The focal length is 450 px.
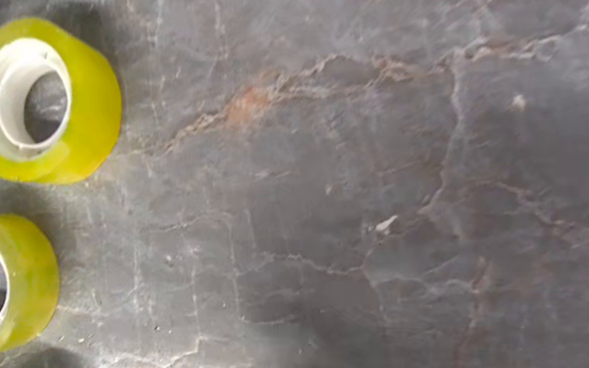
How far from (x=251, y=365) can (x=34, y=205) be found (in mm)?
94

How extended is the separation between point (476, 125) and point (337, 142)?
3.9cm

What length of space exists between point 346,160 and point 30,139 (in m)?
0.108

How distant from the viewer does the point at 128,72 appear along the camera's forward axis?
0.153 metres

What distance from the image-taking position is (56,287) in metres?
0.151

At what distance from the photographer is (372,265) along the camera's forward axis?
134mm

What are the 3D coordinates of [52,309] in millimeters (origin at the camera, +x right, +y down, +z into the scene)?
(-86, 41, 151)

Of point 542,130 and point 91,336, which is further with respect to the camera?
point 91,336

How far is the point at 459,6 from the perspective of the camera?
134 mm

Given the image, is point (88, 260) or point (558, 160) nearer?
point (558, 160)

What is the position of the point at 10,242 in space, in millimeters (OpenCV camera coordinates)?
(-93, 18, 141)

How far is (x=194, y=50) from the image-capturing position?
0.149 m

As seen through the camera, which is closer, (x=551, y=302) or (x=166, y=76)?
(x=551, y=302)

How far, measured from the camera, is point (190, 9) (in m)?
0.150

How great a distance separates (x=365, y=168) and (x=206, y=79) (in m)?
0.058

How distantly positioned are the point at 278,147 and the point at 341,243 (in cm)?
3.4

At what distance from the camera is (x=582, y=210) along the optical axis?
0.410 ft

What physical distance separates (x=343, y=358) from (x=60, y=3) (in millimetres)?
148

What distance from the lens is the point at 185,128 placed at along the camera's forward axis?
148 millimetres

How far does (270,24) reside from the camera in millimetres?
144

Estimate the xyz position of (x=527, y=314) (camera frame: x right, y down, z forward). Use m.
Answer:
(0.064, 0.034, 0.125)
